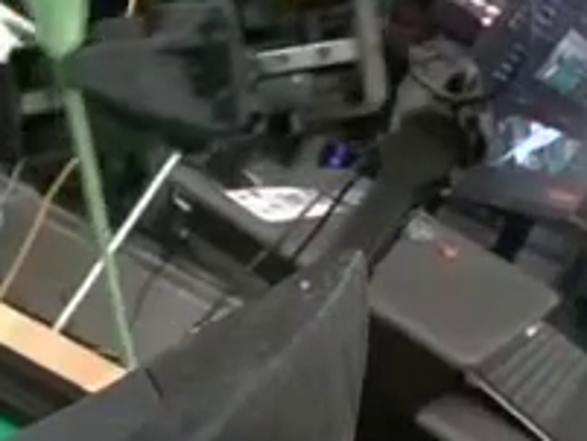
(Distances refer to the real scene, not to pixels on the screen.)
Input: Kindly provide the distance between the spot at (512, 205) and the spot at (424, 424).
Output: 0.44 m.
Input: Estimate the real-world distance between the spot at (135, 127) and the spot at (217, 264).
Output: 0.82 m.
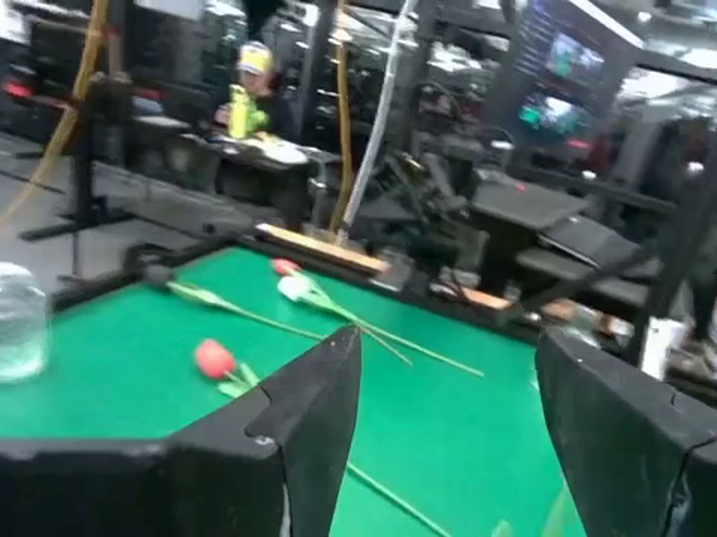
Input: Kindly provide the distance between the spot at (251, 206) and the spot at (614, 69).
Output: 2.20 m.
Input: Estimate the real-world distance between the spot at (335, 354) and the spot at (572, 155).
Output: 1.42 m.
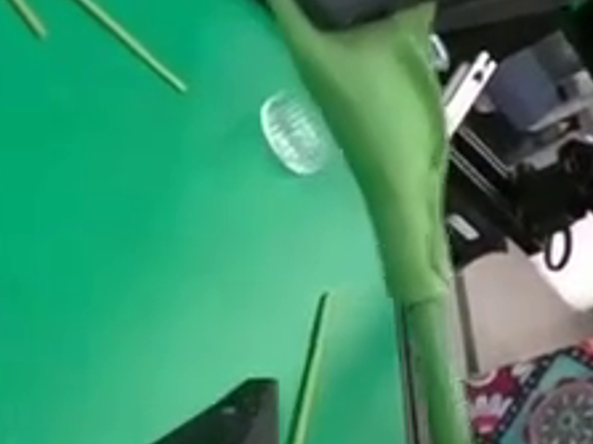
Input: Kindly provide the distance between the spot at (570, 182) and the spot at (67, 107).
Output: 0.57 m.
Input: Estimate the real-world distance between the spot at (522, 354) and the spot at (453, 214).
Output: 2.04 m.
